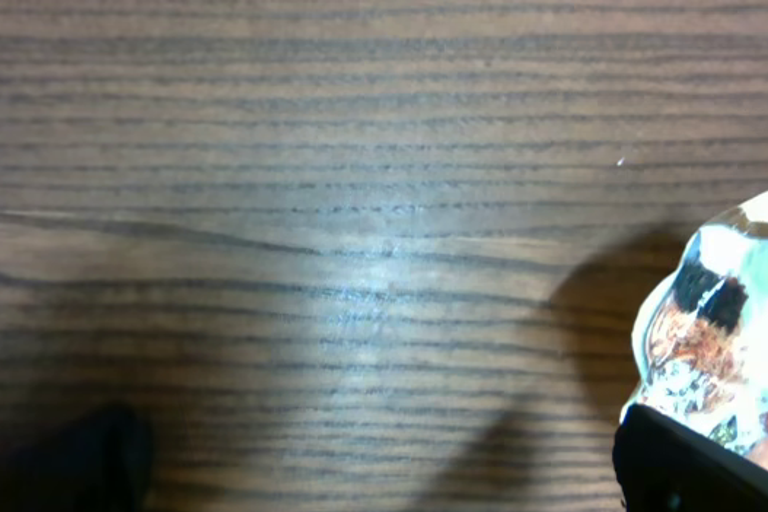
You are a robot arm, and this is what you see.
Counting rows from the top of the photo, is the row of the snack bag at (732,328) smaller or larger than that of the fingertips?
smaller
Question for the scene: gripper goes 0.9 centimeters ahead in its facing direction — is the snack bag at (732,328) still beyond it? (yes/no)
yes
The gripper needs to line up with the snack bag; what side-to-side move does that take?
right: 8.7 centimeters
